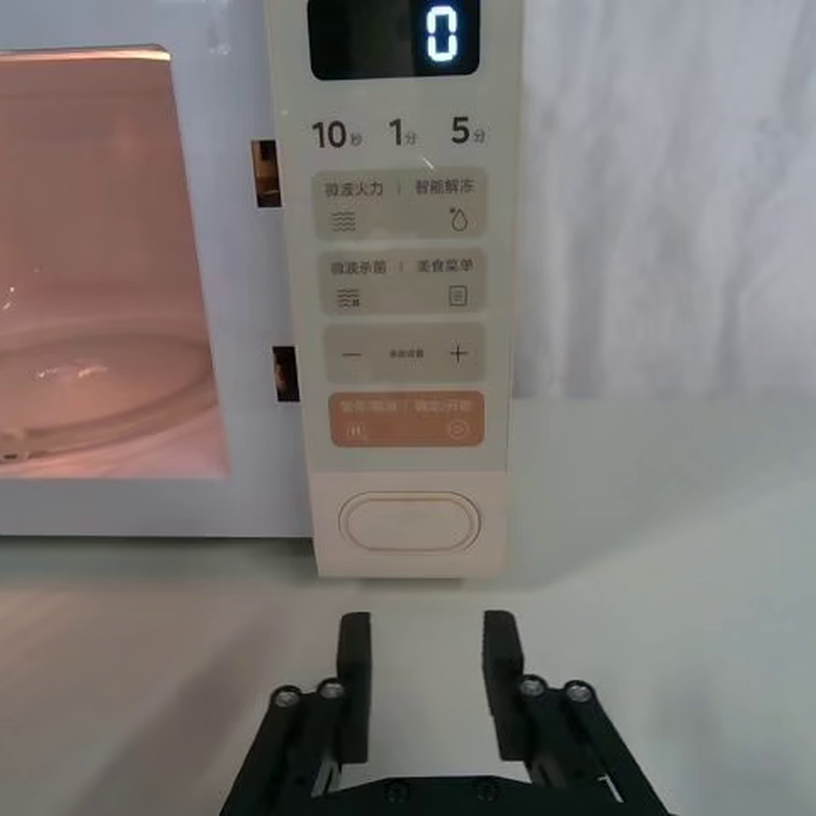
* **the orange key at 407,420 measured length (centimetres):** 5.7
